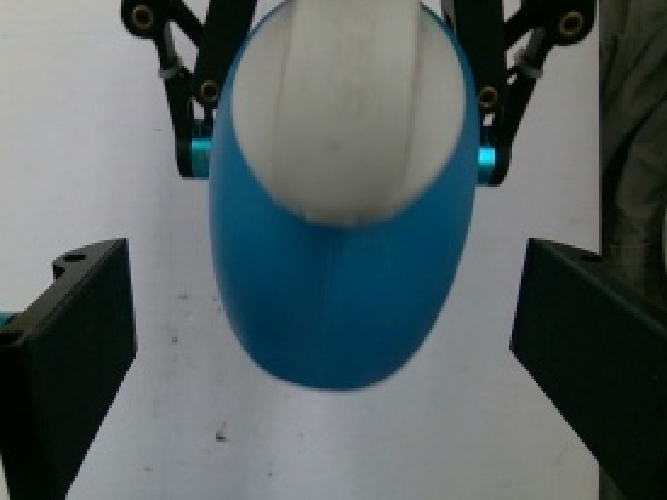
**Find the depth of the cap near x=348, y=88. [cm] Round it.**
7 cm.

**How far apart are the cap near x=348, y=88 and the spot at x=411, y=263 in real space, point to point (cm)? Round it.**
4 cm.

**Need depth of the bottle near x=335, y=297 from the camera. [cm] Round it.**
10 cm.

**How far do you reckon the bottle near x=335, y=297 is from the spot at x=200, y=190 (cm)? Round it.**
30 cm.

**Estimate how far from the lens the spot at x=103, y=146 is. [cm] Round it.**
38 cm.

**Check whether the distance from the camera to the spot at x=151, y=117 exceeds 53 cm.**
No.

